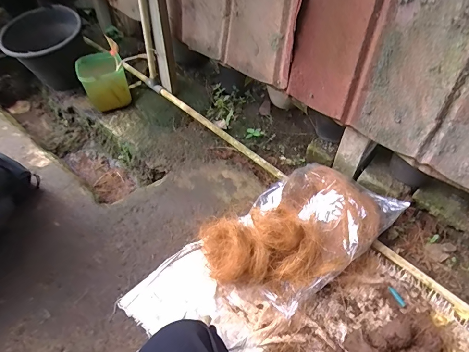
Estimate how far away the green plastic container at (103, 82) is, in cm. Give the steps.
Edge pixels: (94, 53), (111, 110)
True size ≈ 22.2 cm
Size in the image = √((111 − 94)² + (110 − 53)²) = 59 px
Focal length ≈ 330 px
Depth = focal length × true size / size in the image = 330 × 22.2 / 59 = 124.2 cm
